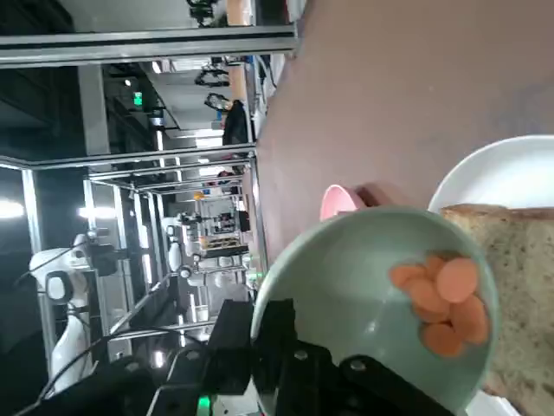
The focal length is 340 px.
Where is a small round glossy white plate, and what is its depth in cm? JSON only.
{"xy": [508, 173], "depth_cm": 18.2}
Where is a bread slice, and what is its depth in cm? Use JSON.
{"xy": [516, 237], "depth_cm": 16.3}
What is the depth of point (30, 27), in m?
3.41
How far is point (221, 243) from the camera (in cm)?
376.7
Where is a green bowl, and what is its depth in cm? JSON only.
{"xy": [333, 269], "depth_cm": 17.2}
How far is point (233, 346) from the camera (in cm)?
10.9
